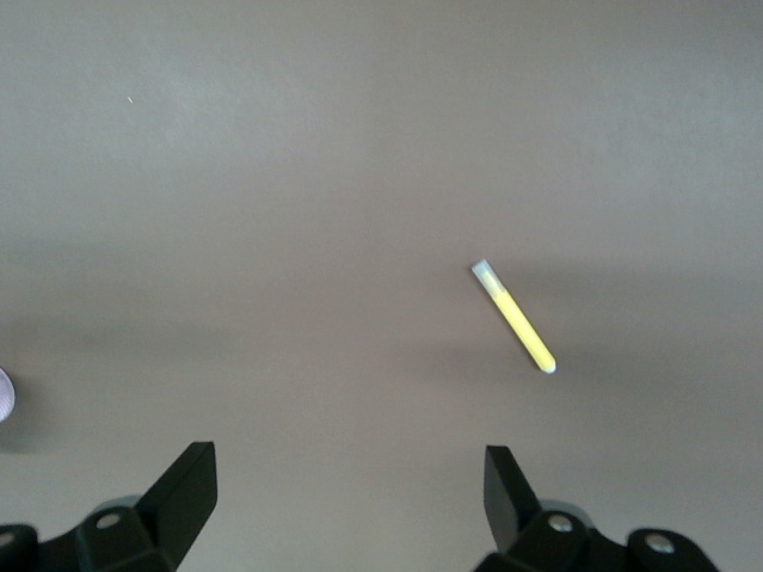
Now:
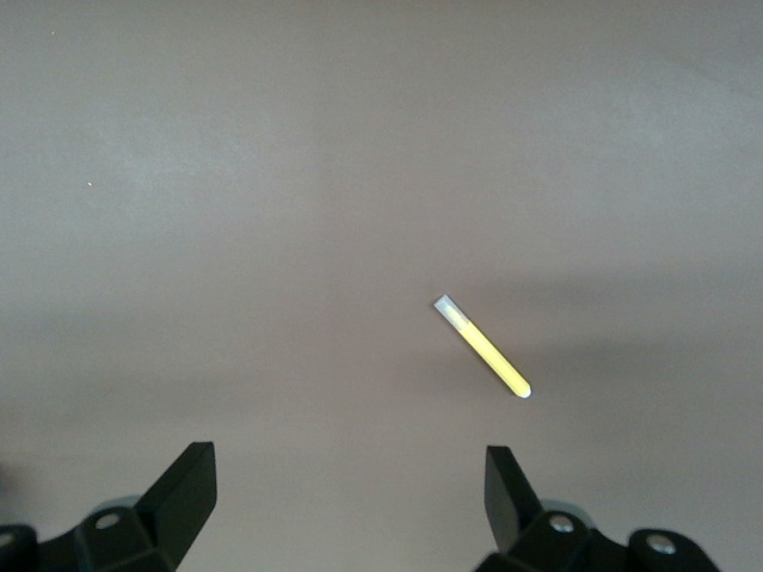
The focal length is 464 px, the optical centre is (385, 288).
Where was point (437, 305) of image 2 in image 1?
[475, 269]
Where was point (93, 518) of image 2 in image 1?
on the gripper
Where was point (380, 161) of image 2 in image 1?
[437, 112]
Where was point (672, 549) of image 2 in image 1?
on the gripper
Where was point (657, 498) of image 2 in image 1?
[663, 487]
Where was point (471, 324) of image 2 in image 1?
[506, 292]
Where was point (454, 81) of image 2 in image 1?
[526, 35]
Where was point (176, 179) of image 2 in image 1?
[221, 105]
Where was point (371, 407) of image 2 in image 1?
[394, 365]
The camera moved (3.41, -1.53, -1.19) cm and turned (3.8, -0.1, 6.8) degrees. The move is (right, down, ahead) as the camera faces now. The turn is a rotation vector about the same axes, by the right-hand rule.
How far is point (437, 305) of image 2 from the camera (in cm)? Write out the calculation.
Match in image 1: (475, 269)
Lens distortion: small
Without the rotation = (475, 269) rotated by (-3.8, 0.1, -6.8) degrees = (475, 289)
Disparity in x = 475 - 437 = 38 px
Pixels from centre = 475 - 385 = 90 px
Depth = (focal length * move right - pixels from centre * move ahead) / disparity = (464 * 3.41 - 90 * (-1.19)) / 38 = (1582.24 - (-107.1)) / 38 = 1689.34 / 38 = 44.5 cm
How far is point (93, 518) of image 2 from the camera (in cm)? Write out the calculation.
Match in image 1: it moves with the camera, so can't triangulate
Depth by eye ≈ 10.7 cm
